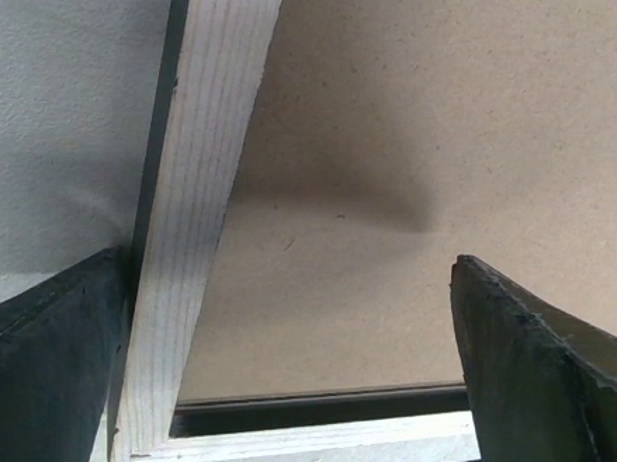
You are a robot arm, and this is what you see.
How far past the fingertips, in the pointing direction, is the brown backing board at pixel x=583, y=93? Tell me briefly.
=> That'd be 1.4 in.
pointing line of jaws within 1.6 in of the brown backing board
Answer yes or no.
=> no
